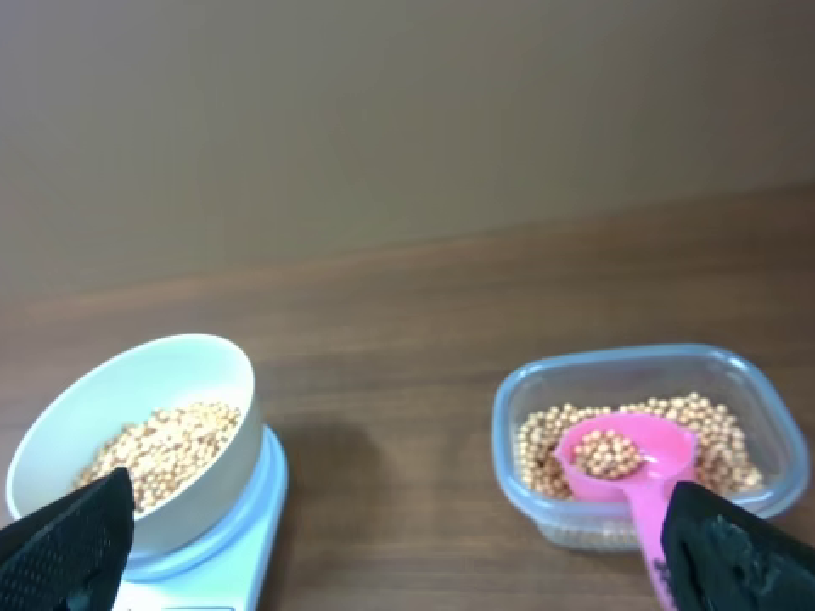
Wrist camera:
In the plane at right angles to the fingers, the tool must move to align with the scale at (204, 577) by 127 mm left and 235 mm down.
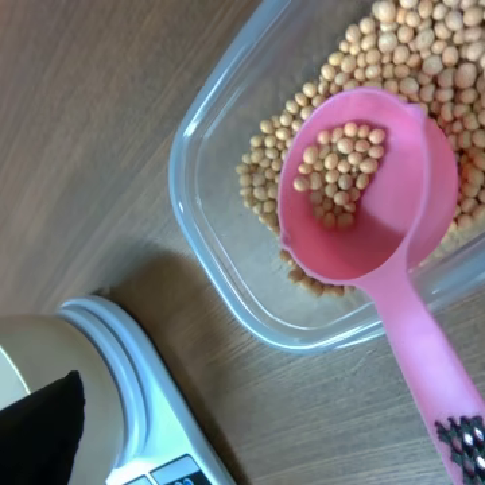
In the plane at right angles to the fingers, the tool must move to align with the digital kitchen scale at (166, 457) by 95 mm left and 222 mm down.
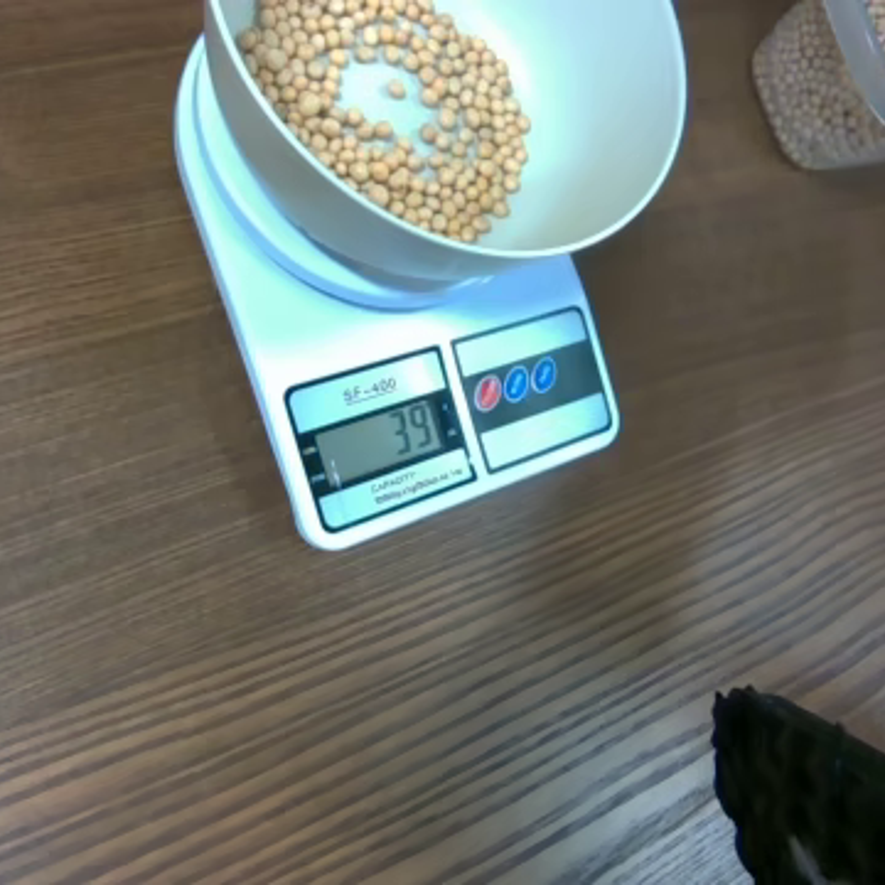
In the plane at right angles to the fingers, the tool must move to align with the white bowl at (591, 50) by 85 mm right and 74 mm up.
